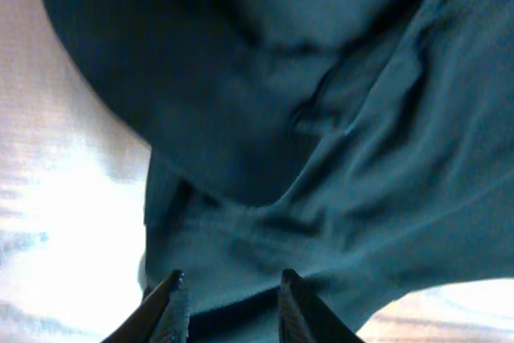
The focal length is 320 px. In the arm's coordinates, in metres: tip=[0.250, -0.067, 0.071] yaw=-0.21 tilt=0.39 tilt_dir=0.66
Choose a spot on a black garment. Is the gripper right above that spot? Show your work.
Black garment: pixel (332, 113)
Where the gripper would land: (190, 216)
Error right in the picture ~ 0.072 m
Error up in the picture ~ 0.053 m
Picture right, in the arm's axes = (cos(yaw), sin(yaw)) = (cos(-0.21), sin(-0.21)) = (0.978, -0.208)
Picture up, in the arm's axes = (-sin(yaw), cos(yaw)) = (0.208, 0.978)
Move = error right * picture right + error up * picture up = 0.072 * (0.978, -0.208) + 0.053 * (0.208, 0.978) = (0.081, 0.037) m
New position = tip + move = (0.250, -0.067) + (0.081, 0.037) = (0.331, -0.030) m
Distance to move = sqrt(0.081**2 + 0.037**2) = 0.089 m
Lined up (within 0.02 m)? 0.089 >= 0.02, so no
